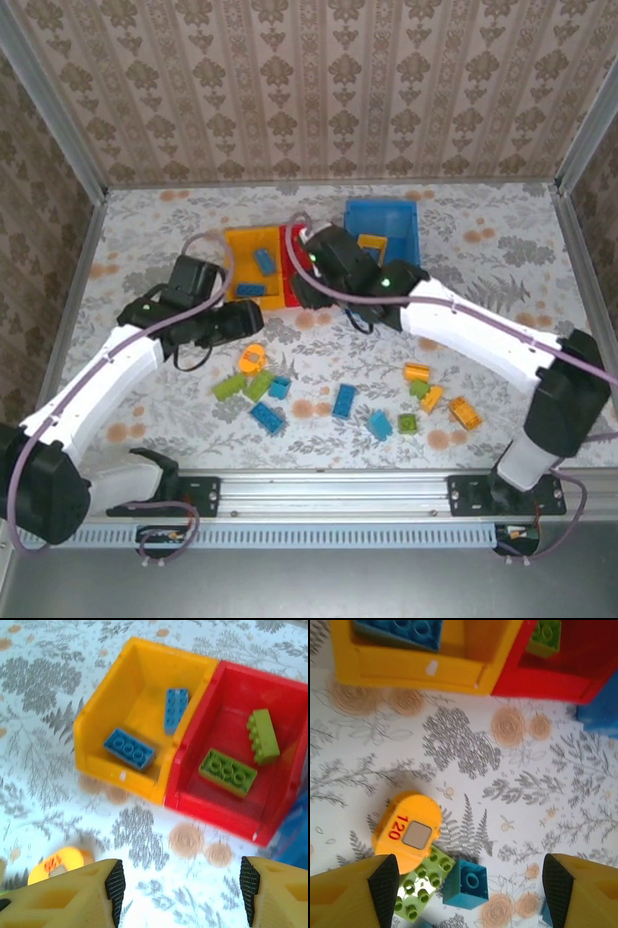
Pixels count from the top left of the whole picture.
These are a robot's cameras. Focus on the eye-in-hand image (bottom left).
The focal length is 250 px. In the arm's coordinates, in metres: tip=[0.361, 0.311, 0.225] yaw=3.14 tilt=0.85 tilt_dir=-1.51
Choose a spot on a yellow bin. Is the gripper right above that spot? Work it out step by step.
Yellow bin: at (136, 691)
Going straight down, the gripper lands at: (194, 877)
Error right in the picture ≈ -0.071 m
Error up in the picture ≈ 0.245 m
Picture right, in the arm's axes = (cos(yaw), sin(yaw)) = (cos(3.14), sin(3.14)) = (-1.000, 0.002)
Picture up, in the arm's axes = (-sin(yaw), cos(yaw)) = (-0.002, -1.000)
Move = error right × picture right + error up × picture up = -0.071 × (-1.000, 0.002) + 0.245 × (-0.002, -1.000) = (0.071, -0.245) m
Target = tip + move = (0.361, 0.311) + (0.071, -0.245) = (0.432, 0.066) m
Distance to move = √(0.071² + (-0.245)²) = 0.255 m
Lined up (within 0.02 m)? 0.255 ≥ 0.02, so no
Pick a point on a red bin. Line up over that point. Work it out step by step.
Red bin: at (216, 806)
Going straight down, the gripper lands at: (194, 877)
Error right in the picture ≈ 0.027 m
Error up in the picture ≈ 0.069 m
Picture right, in the arm's axes = (cos(yaw), sin(yaw)) = (cos(3.14), sin(3.14)) = (-1.000, 0.002)
Picture up, in the arm's axes = (-sin(yaw), cos(yaw)) = (-0.002, -1.000)
Move = error right × picture right + error up × picture up = 0.027 × (-1.000, 0.002) + 0.069 × (-0.002, -1.000) = (-0.027, -0.069) m
Target = tip + move = (0.361, 0.311) + (-0.027, -0.069) = (0.334, 0.242) m
Distance to move = √((-0.027)² + (-0.069)²) = 0.074 m
Lined up to begin with (within 0.02 m)? 0.074 ≥ 0.02, so no
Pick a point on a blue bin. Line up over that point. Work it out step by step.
Blue bin: at (306, 825)
Going straight down, the gripper lands at: (194, 877)
Error right in the picture ≈ 0.091 m
Error up in the picture ≈ 0.033 m
Picture right, in the arm's axes = (cos(yaw), sin(yaw)) = (cos(3.14), sin(3.14)) = (-1.000, 0.002)
Picture up, in the arm's axes = (-sin(yaw), cos(yaw)) = (-0.002, -1.000)
Move = error right × picture right + error up × picture up = 0.091 × (-1.000, 0.002) + 0.033 × (-0.002, -1.000) = (-0.091, -0.033) m
Target = tip + move = (0.361, 0.311) + (-0.091, -0.033) = (0.270, 0.278) m
Distance to move = √((-0.091)² + (-0.033)²) = 0.097 m
Lined up to begin with (within 0.02 m)? 0.097 ≥ 0.02, so no
